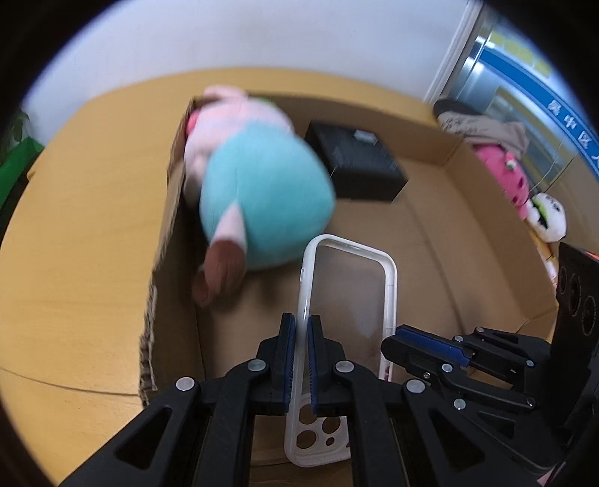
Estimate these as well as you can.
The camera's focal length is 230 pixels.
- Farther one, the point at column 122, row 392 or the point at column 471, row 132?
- the point at column 471, row 132
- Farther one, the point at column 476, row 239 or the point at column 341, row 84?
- the point at column 341, row 84
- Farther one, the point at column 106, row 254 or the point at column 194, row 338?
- the point at column 106, row 254
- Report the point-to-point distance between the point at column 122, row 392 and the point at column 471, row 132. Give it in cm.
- roughly 80.7 cm
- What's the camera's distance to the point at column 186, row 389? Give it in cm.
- roughly 6.3 cm
